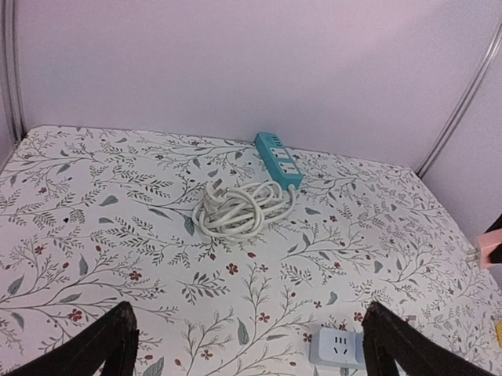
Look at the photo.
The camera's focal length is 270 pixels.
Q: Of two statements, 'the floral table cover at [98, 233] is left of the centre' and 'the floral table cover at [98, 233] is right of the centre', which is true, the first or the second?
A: the first
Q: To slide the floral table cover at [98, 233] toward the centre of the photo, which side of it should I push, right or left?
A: left
